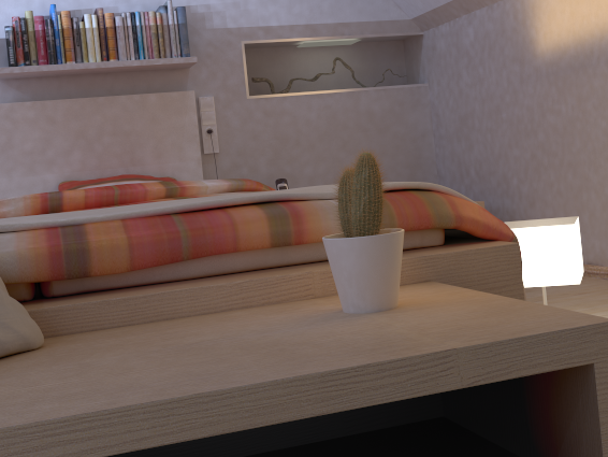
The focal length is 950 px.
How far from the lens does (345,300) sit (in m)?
1.64

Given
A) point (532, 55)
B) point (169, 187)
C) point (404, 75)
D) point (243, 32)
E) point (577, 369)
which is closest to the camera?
point (577, 369)

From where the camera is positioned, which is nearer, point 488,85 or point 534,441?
point 534,441

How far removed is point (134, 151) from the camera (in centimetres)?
466

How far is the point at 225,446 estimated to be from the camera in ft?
5.69

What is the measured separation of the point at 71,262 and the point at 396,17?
11.9 feet

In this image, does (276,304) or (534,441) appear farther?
(276,304)

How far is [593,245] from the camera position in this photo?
12.6 ft

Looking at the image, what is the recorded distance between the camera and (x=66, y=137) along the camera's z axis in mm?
4567

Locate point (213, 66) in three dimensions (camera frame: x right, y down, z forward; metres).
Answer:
(-0.46, -0.83, 4.85)

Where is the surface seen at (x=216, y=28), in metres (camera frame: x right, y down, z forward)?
(-0.45, -1.02, 4.85)

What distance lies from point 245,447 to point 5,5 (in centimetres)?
343

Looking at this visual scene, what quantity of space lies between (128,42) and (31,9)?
0.50 metres

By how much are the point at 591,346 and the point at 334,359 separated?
0.36 meters

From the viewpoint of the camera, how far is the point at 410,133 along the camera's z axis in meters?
5.17

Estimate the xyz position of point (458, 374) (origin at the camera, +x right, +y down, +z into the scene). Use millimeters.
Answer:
(203, 192, 1255)

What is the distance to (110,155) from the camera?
463cm

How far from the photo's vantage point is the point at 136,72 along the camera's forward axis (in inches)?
187

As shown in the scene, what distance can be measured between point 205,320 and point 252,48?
3.67m

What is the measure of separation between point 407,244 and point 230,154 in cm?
292

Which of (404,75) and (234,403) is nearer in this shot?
(234,403)

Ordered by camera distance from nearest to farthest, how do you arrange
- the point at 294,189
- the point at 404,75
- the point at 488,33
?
the point at 294,189 → the point at 488,33 → the point at 404,75

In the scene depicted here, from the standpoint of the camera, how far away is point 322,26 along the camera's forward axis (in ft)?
16.4
